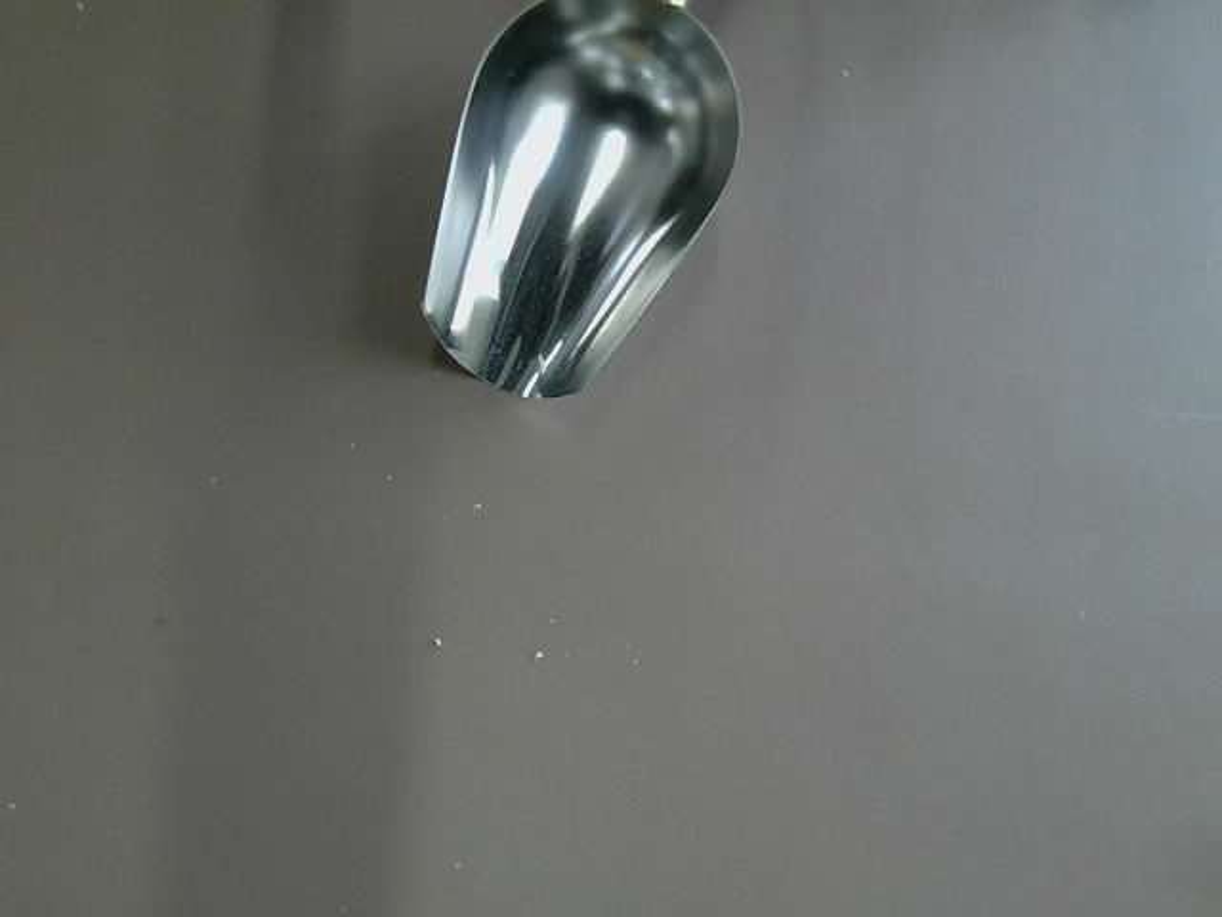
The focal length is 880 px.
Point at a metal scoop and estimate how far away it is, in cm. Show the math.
Position in the image: (596, 148)
Endpoints: (454, 161), (702, 225)
Size in pixels = sqrt((702 - 454)^2 + (225 - 161)^2) = 256 px
True size: about 9.3 cm
Distance = focal length * true size / size in pixels = 880 * 9.3 / 256 = 32.0 cm
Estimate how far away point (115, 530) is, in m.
0.338
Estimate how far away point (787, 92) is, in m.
0.355
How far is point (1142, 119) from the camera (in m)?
0.364
